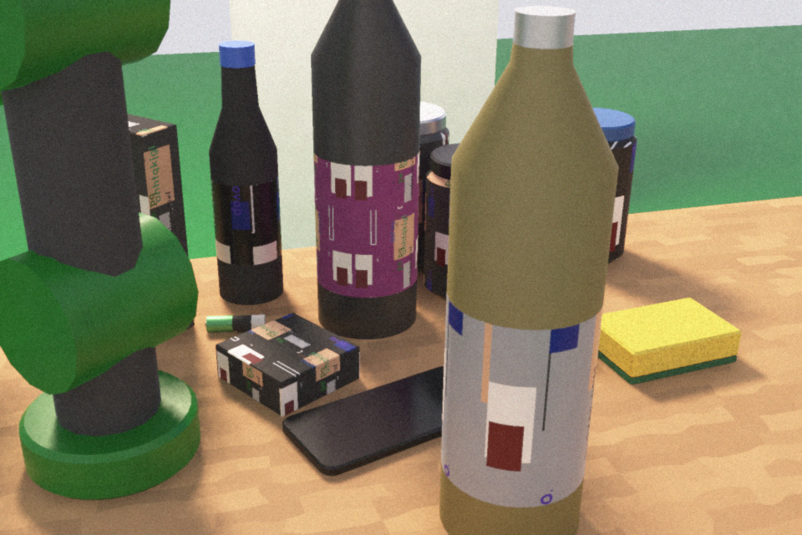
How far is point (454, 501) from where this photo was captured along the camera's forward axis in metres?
0.558

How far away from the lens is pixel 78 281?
0.550 metres

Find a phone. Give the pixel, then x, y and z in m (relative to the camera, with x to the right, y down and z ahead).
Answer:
(370, 423), at (-0.022, 0.111, 0.668)

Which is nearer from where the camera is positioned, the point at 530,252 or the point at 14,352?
the point at 530,252

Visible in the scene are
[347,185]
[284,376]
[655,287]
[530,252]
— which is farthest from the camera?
[655,287]

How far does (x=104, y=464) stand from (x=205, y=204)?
244.1 centimetres

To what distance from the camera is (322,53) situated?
2.355ft

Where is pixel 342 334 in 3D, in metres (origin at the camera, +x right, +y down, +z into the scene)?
(-0.051, 0.058, 0.802)

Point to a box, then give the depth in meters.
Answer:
(287, 363), 0.701 meters

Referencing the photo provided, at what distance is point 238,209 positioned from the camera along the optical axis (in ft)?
2.677

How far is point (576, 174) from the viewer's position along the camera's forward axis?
1.508 ft

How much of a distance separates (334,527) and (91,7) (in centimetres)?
33.3

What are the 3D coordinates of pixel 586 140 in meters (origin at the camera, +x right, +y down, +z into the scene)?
(0.092, -0.063, 0.464)

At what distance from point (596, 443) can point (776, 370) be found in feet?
0.641

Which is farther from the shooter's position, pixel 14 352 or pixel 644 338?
pixel 644 338

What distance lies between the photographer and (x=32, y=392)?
716 millimetres

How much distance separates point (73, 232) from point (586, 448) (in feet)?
1.071

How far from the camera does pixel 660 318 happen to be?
77.5 cm

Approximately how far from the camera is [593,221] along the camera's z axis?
47.3 centimetres
